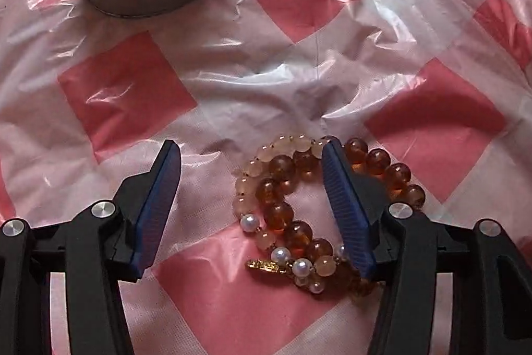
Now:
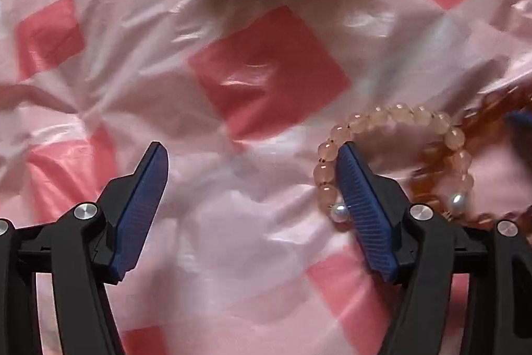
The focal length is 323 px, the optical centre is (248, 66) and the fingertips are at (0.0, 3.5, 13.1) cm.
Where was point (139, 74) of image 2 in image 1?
[19, 88]
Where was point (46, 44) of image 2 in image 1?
out of view
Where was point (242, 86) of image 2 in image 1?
[103, 104]
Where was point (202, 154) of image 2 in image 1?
[67, 164]
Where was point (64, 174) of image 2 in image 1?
out of view
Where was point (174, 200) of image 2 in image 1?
[42, 204]
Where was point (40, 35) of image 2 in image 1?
out of view
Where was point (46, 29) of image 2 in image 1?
out of view
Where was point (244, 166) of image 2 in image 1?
[99, 176]
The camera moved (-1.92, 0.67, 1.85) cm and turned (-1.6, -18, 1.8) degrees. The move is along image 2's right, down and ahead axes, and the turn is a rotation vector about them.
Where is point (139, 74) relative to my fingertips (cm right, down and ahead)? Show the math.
Match in image 1: (19, 88)
Lens distortion: too large to triangulate
Depth by eye ≈ 15.9 cm
Right of the camera ≈ -5.6 cm
Down from the camera ≈ 0.4 cm
From the fingertips = (right, down, depth) - fingertips = (-5.6, 0.4, 15.9) - (0.0, 3.5, 13.1) = (-5.6, -3.1, 2.8) cm
Between the fingers? no
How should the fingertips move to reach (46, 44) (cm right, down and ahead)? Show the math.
Match in image 1: out of view, so can't triangulate
Depth by eye ≈ 18.3 cm
Right of the camera ≈ -13.3 cm
Down from the camera ≈ -1.5 cm
From the fingertips = (right, down, depth) - fingertips = (-13.3, -1.5, 18.3) - (0.0, 3.5, 13.1) = (-13.3, -5.0, 5.2) cm
Between the fingers? no
